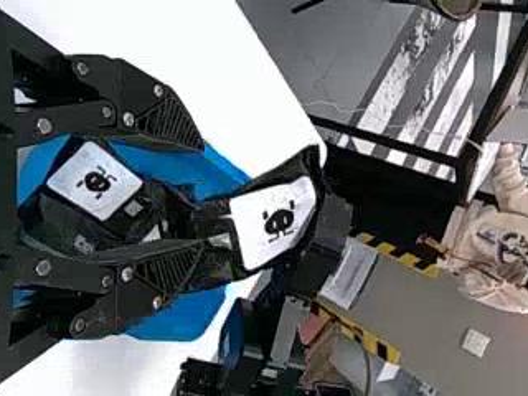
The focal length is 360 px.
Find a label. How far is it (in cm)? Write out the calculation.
Location: (91, 180)
Opposite edges: (68, 161), (121, 205)
Apparent size = sqrt((121 - 68)^2 + (205 - 161)^2) = 69 px
Actual size: about 6.5 cm
Depth = focal length * actual size / apparent size = 360 * 6.5 / 69 = 33.9 cm
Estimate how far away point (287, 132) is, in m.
0.645
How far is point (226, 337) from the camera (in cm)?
31.6
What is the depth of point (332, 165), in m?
1.875
